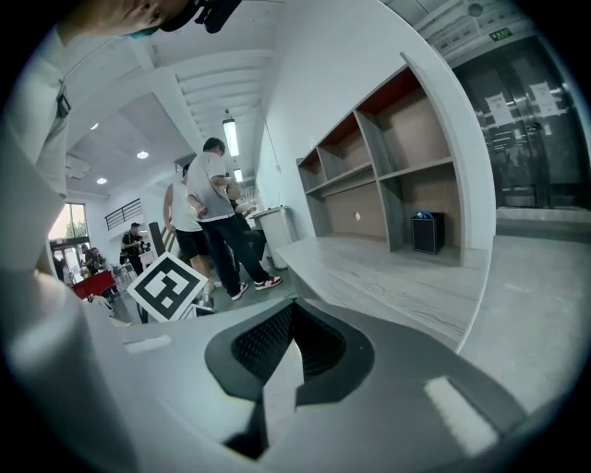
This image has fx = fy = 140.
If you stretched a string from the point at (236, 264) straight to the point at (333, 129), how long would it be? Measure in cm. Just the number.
176.5
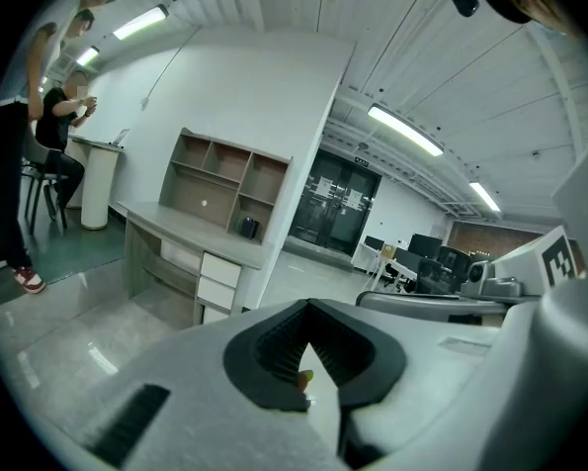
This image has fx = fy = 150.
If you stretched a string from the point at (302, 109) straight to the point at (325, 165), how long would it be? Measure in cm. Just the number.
271.6
